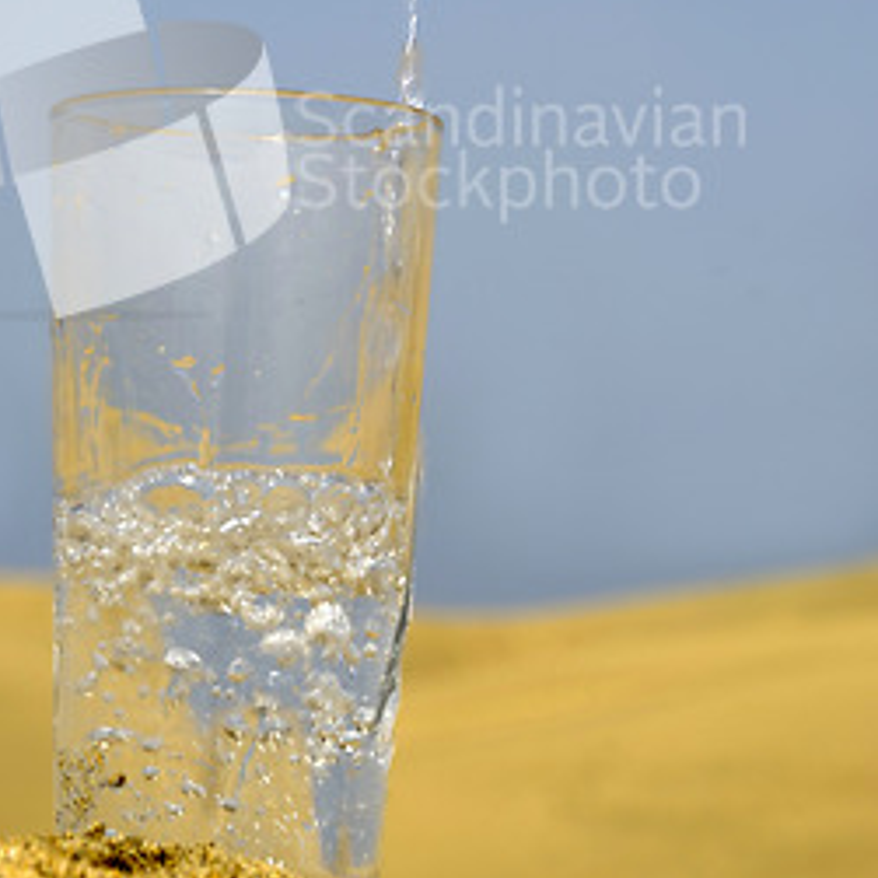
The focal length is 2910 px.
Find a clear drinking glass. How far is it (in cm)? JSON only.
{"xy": [243, 484], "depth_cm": 41.3}
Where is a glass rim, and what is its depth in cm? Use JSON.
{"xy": [260, 92], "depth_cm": 41.9}
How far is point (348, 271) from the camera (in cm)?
41.6
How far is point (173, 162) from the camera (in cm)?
41.3
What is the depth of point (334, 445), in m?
0.415
